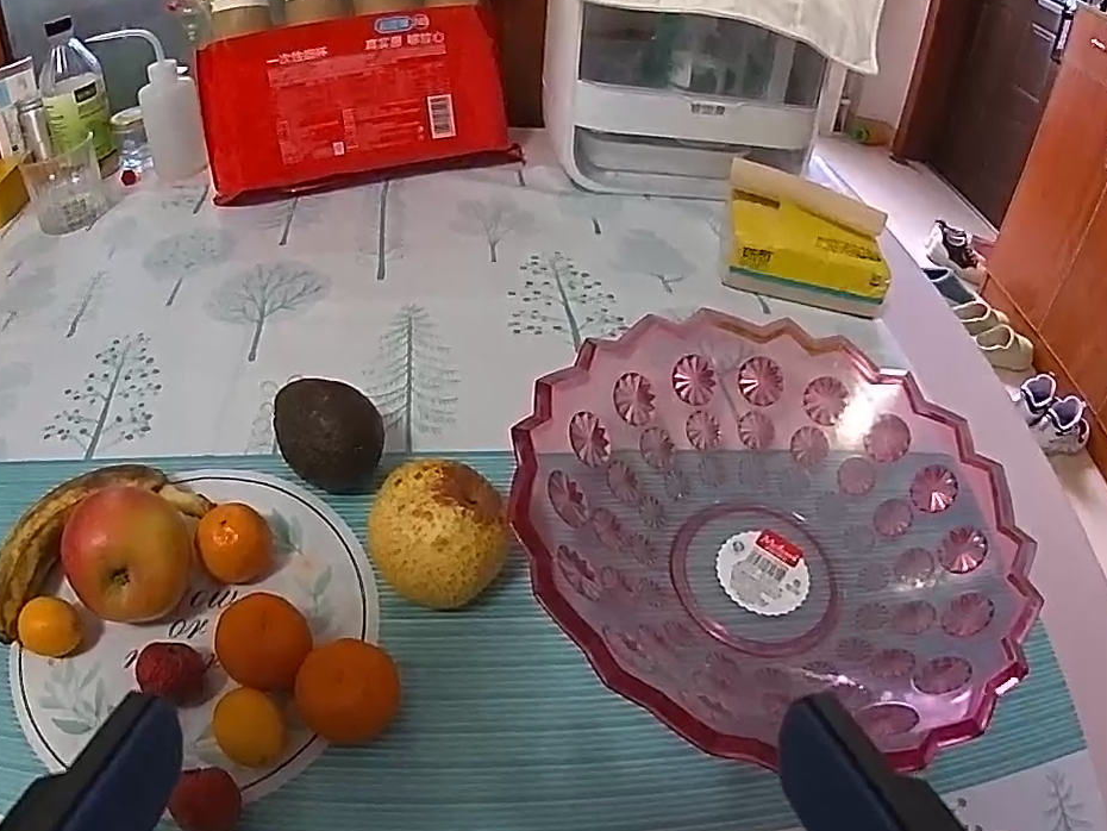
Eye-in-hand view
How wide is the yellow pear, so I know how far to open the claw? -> 2.7 in.
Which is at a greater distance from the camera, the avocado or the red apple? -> The avocado.
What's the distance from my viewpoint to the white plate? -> 12.3 in.
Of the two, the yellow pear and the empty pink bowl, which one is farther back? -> The empty pink bowl.
